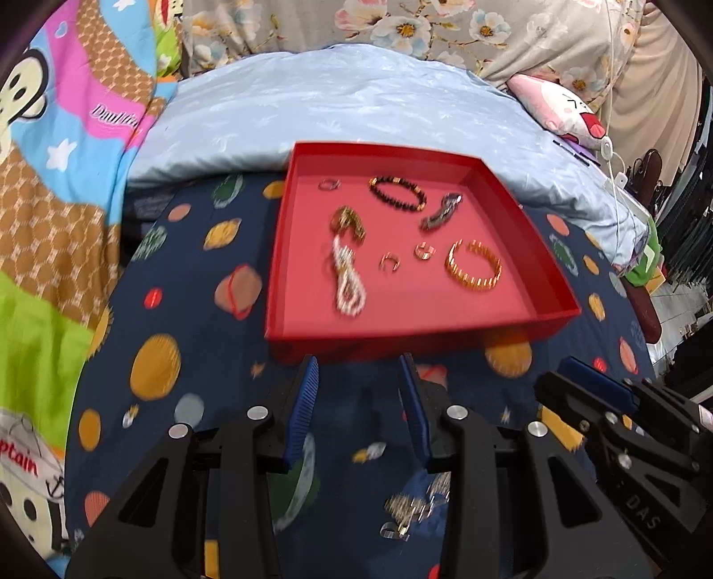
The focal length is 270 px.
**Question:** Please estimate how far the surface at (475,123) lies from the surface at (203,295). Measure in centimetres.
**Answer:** 57.2 cm

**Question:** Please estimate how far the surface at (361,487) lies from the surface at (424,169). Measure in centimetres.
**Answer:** 34.2 cm

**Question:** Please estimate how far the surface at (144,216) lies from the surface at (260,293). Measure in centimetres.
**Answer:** 33.8 cm

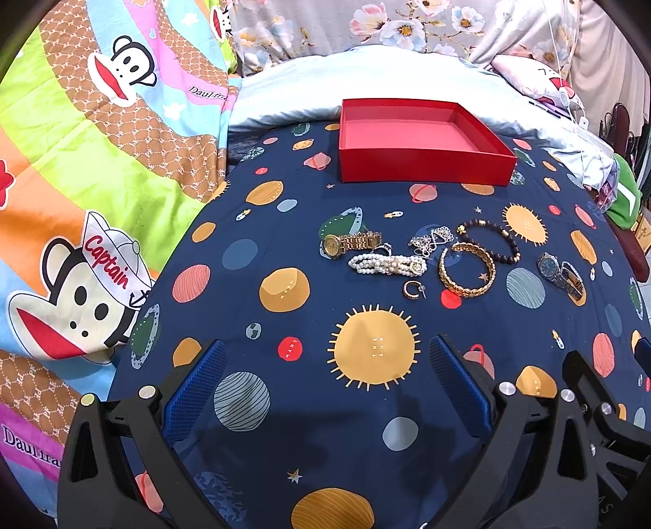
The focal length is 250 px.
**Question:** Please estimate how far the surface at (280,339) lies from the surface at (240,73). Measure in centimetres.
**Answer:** 121.2 cm

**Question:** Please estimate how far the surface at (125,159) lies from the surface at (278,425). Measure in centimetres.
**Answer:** 42.9 cm

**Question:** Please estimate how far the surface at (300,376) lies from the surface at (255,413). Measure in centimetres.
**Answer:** 4.5 cm

